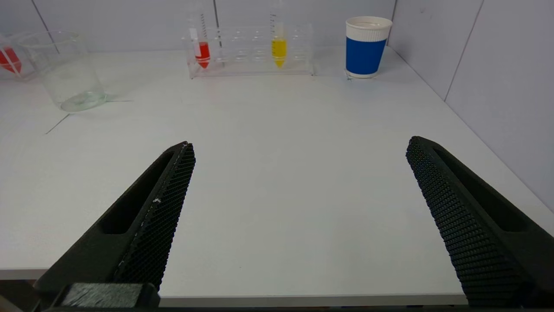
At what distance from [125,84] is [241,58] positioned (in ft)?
0.757

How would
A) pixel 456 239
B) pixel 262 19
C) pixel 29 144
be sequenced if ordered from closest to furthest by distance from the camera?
pixel 456 239
pixel 29 144
pixel 262 19

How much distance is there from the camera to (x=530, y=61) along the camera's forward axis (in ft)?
0.941

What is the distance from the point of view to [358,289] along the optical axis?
0.219 meters

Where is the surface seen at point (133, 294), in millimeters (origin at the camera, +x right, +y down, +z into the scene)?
(-31, 29, 60)

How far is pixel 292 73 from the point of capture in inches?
21.26

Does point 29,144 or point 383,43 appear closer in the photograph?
point 29,144

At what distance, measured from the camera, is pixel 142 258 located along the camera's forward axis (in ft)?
0.253

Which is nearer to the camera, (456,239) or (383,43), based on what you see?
(456,239)

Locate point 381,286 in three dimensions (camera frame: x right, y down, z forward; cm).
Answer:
(8.1, 9.9, 22.0)

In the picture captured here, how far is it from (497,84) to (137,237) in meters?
0.410

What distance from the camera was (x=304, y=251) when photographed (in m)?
0.246

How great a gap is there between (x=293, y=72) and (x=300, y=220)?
1.152 feet

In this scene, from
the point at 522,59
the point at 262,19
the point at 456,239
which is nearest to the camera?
the point at 456,239

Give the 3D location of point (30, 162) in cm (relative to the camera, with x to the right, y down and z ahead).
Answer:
(-31.4, 0.3, 35.3)

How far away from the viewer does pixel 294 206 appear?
0.287 meters

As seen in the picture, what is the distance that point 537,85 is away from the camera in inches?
11.07

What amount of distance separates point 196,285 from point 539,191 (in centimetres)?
34.3

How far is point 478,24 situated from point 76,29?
2.606 ft

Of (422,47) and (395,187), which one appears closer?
(395,187)

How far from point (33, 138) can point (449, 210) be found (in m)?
0.507

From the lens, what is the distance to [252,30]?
2.140ft

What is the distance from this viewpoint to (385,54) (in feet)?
2.005
